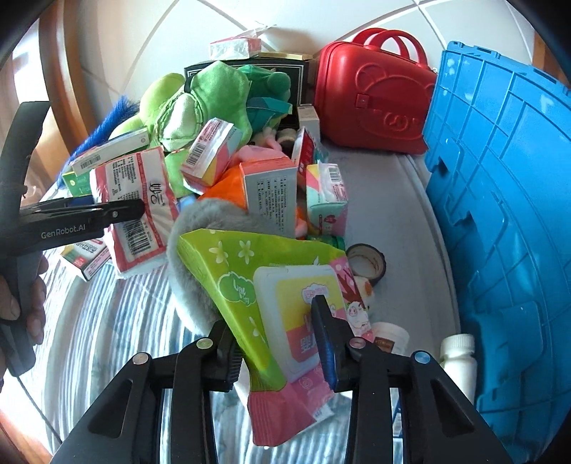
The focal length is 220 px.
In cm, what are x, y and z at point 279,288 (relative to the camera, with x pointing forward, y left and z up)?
(11.2, 0.1, -2.3)

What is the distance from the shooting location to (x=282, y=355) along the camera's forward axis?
9.6 cm

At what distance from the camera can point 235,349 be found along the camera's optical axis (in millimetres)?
83

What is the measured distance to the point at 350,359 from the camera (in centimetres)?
7.2

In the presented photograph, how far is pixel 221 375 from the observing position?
0.216 feet

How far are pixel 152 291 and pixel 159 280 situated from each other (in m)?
0.018

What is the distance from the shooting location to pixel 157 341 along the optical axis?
199mm

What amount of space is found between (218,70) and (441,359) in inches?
17.92

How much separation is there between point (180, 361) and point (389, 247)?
0.936ft

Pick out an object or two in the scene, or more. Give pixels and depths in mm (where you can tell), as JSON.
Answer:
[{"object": "green-and-pink wipes pack", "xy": [282, 314], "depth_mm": 105}, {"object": "blue crate", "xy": [499, 221]}]

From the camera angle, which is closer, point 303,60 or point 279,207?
point 279,207

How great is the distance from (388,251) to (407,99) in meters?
0.323

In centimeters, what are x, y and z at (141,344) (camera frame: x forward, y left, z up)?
(19.4, 15.9, -11.4)

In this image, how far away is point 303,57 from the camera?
34.3 centimetres

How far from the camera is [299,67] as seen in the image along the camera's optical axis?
35.2 cm

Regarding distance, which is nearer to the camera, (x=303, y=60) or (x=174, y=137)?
(x=174, y=137)

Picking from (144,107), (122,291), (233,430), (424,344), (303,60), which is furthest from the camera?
(303,60)

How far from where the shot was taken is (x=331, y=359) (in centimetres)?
7.3
